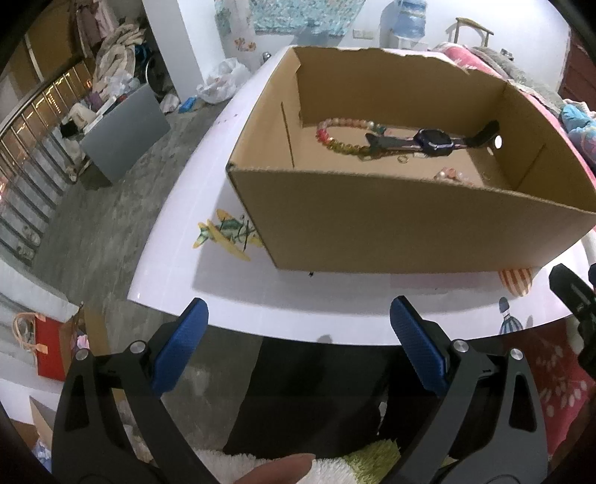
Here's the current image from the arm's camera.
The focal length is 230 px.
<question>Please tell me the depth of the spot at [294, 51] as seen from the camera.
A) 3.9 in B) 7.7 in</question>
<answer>B</answer>
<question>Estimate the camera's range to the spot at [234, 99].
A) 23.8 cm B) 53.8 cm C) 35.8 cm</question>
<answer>C</answer>
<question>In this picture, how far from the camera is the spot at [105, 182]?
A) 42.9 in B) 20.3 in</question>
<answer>A</answer>
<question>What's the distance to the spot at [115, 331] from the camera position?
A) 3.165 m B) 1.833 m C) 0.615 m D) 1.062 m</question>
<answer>C</answer>
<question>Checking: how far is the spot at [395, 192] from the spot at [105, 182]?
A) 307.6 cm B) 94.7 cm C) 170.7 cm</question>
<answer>C</answer>
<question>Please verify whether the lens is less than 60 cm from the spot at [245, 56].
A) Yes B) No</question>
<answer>B</answer>
